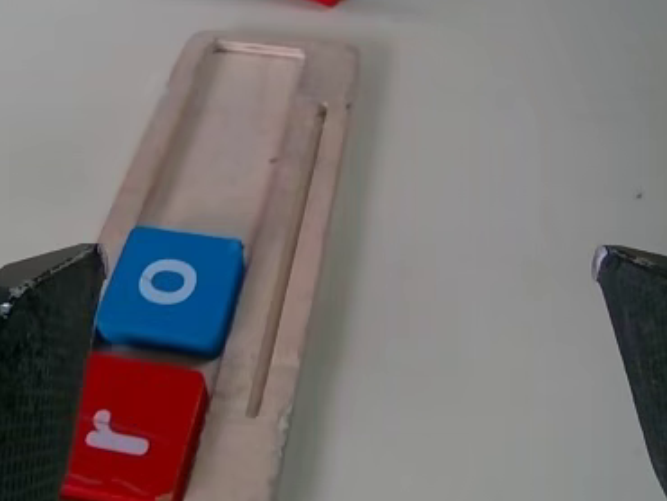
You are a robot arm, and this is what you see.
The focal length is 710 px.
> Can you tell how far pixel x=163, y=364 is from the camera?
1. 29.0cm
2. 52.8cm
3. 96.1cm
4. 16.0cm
4
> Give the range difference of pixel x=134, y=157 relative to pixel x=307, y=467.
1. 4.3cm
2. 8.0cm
1
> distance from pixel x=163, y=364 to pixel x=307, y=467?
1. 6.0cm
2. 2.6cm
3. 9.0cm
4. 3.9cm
4
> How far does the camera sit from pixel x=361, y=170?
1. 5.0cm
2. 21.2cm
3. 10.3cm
2
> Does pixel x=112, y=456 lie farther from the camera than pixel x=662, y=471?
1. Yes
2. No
1
